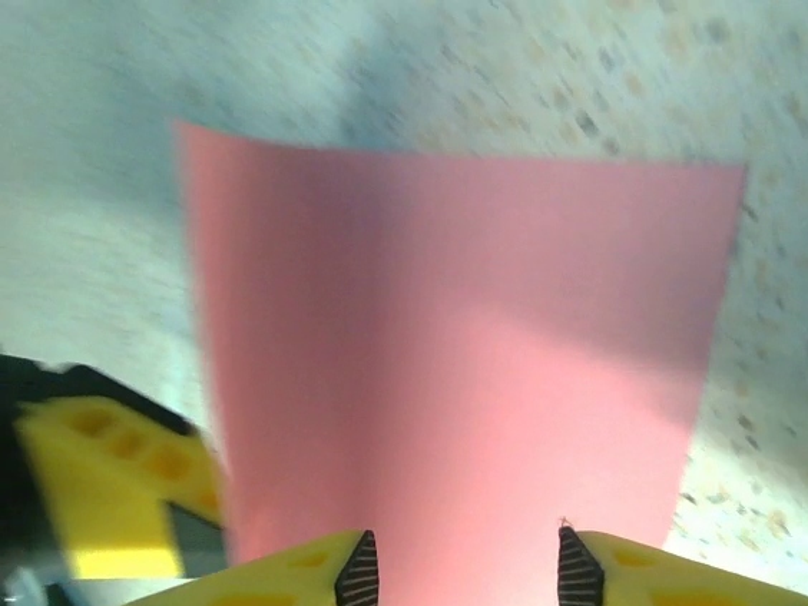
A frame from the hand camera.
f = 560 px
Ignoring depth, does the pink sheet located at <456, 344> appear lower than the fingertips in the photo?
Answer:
No.
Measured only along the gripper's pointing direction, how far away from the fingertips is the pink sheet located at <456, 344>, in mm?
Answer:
68 mm.
